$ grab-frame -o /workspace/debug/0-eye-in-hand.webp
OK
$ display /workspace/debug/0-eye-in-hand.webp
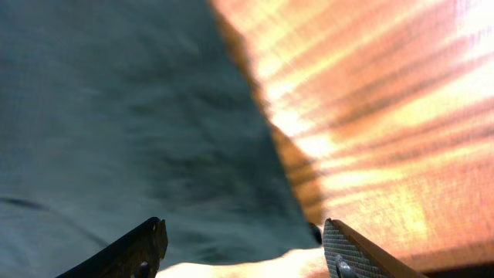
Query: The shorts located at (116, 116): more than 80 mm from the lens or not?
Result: yes
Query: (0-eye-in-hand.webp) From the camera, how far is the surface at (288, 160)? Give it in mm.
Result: 117 mm
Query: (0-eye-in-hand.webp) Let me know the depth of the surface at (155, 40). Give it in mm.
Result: 94 mm
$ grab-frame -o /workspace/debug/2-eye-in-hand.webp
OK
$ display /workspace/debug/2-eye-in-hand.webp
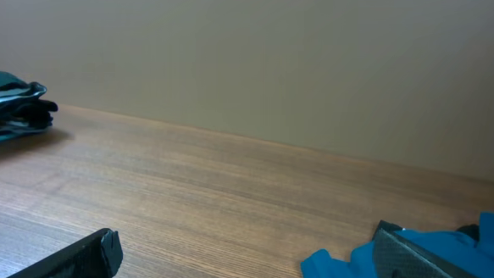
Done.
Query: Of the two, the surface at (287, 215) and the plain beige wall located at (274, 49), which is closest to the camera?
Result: the surface at (287, 215)
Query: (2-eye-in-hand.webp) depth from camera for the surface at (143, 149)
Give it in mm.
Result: 552 mm
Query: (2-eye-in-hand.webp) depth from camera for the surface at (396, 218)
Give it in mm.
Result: 417 mm
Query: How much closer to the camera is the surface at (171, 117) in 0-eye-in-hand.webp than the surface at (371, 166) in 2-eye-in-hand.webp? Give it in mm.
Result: 452 mm
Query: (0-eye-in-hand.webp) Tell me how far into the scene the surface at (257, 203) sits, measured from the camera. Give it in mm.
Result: 138 mm
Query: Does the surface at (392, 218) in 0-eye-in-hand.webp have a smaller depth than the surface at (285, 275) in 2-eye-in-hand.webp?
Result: yes
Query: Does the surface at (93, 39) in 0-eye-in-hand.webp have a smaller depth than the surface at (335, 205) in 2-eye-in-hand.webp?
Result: yes
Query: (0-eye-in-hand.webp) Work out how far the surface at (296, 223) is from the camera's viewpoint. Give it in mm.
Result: 144 mm
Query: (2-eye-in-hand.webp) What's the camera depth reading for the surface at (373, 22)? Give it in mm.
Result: 489 mm
